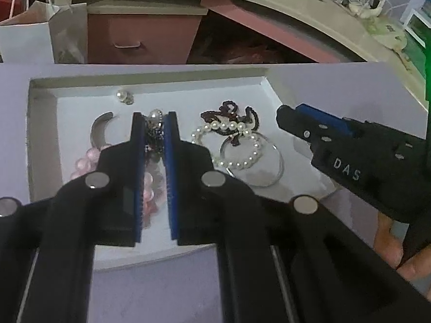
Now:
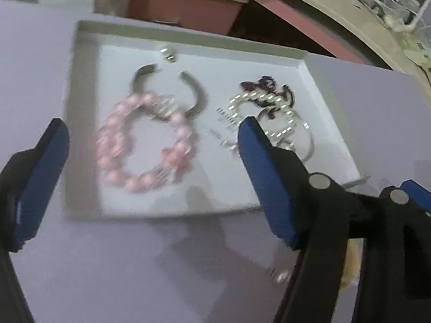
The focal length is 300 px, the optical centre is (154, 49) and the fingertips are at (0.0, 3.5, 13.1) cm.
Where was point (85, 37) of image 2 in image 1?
[41, 93]
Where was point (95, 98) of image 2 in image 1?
[57, 157]
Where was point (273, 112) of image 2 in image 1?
[237, 138]
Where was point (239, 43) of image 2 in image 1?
[196, 72]
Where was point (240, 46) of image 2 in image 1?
[197, 75]
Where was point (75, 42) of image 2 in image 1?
[30, 102]
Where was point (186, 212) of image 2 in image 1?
[156, 257]
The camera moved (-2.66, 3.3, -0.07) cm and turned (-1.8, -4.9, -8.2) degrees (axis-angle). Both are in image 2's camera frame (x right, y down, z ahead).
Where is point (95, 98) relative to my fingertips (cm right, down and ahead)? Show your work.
In image 1: (57, 157)
Lens distortion: too large to triangulate
Depth ≈ 25.9 cm
Right of the camera ≈ -5.2 cm
Down from the camera ≈ 4.4 cm
From the fingertips = (right, down, depth) - fingertips = (-5.2, 4.4, 25.9) - (0.0, 3.5, 13.1) = (-5.2, 0.9, 12.8) cm
Between the fingers? no
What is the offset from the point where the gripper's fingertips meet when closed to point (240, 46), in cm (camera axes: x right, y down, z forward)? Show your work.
In image 1: (197, 75)
Lens distortion: small
Corrected for the turn = (197, 75) rotated by (1.8, 4.9, 8.2) degrees = (220, 74)
Shift in y = 74 - 46 = 28 px
Pixels from centre = 74 - 49 = 25 px
Depth = (focal length * move down - pixels from centre * move ahead) / shift = (300 * 3.3 - 25 * (-0.07)) / 28 = (990 - (-1.75)) / 28 = 991.75 / 28 = 35.4 cm
Right of the camera ≈ 10.5 cm
Down from the camera ≈ -0.3 cm
From the fingertips = (right, down, depth) - fingertips = (10.5, -0.3, 35.4) - (0.0, 3.5, 13.1) = (10.5, -3.8, 22.3) cm
Between the fingers? no
